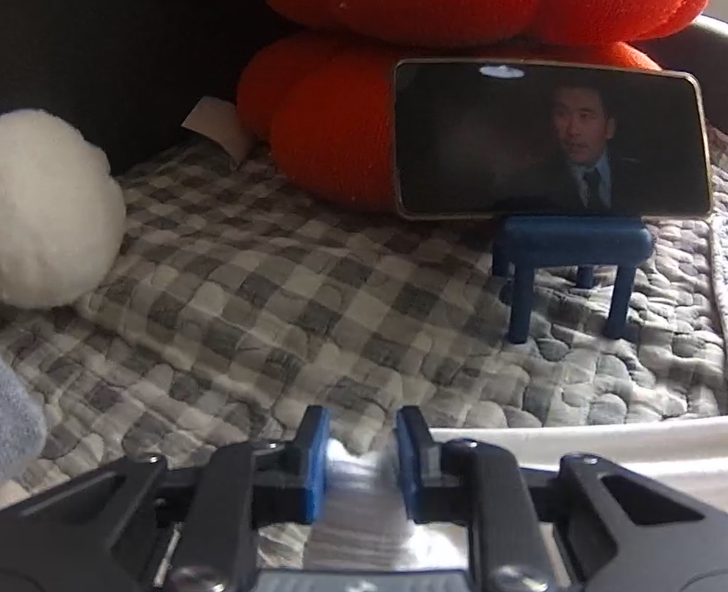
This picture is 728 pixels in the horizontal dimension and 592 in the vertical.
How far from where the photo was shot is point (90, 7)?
1.132 ft

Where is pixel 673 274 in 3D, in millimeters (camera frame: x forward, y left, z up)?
(294, -187, 13)

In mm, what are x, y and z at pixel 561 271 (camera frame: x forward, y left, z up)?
(301, -113, 14)

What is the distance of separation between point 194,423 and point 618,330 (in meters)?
0.202

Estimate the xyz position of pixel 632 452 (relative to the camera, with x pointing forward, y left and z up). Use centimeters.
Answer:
(16.8, -9.2, -5.4)

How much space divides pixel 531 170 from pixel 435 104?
0.053 metres

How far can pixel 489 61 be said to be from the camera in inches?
9.31

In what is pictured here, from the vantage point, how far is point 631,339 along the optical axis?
25.0 cm

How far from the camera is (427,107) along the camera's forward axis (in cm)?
23.9

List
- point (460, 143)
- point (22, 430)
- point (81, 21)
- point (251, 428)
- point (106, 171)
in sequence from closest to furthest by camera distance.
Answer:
point (22, 430), point (251, 428), point (460, 143), point (106, 171), point (81, 21)

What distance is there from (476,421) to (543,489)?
0.127m

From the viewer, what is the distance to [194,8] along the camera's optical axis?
15.90 inches

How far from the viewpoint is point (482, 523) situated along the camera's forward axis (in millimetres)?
75

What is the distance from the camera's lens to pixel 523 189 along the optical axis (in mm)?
238

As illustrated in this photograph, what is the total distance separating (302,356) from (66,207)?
139 millimetres

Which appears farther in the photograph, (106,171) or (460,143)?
(106,171)

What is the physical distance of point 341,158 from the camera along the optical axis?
0.321 meters

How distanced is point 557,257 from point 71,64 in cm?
35.9

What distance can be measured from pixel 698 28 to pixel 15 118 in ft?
1.955

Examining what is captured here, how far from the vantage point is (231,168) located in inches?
15.96

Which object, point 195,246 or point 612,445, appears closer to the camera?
point 612,445

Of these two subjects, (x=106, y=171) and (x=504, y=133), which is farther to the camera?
(x=106, y=171)

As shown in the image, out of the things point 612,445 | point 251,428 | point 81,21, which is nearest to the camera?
point 612,445
